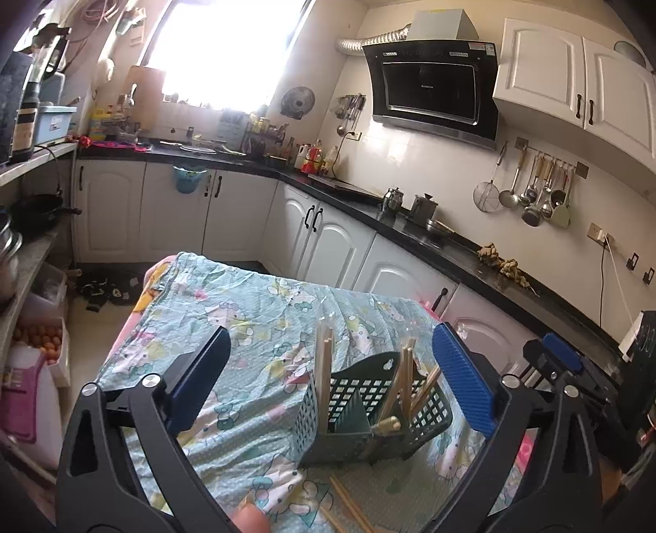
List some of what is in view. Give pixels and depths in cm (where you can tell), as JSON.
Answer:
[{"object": "cloth-covered table", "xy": [229, 312], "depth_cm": 46.9}, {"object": "dark green slotted utensil holder", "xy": [369, 414]}]

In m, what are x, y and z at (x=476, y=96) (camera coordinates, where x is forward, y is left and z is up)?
(0.908, -0.748, 0.832)

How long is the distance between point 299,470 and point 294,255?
123.4cm

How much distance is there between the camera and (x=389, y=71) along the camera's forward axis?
4.015 feet

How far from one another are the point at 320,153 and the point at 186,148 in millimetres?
984

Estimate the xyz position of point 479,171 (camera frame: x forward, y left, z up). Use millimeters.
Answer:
(1124, -817, 485)

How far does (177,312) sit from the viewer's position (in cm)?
40.9

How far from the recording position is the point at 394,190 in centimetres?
128.7

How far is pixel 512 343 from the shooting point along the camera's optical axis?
0.592 m

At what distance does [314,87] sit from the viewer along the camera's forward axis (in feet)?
5.954

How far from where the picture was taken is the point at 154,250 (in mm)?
1218

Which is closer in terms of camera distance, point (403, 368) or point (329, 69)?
point (403, 368)

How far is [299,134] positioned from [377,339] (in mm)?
1909

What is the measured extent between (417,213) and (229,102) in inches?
61.72

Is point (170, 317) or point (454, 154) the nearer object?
point (170, 317)

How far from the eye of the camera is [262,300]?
544mm

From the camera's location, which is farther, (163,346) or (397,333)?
(397,333)

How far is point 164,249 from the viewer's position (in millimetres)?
1257
